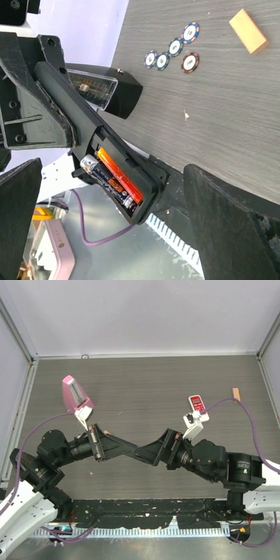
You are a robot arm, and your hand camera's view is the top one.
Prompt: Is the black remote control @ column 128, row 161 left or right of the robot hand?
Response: right

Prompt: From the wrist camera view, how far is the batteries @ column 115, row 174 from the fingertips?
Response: 0.4 cm

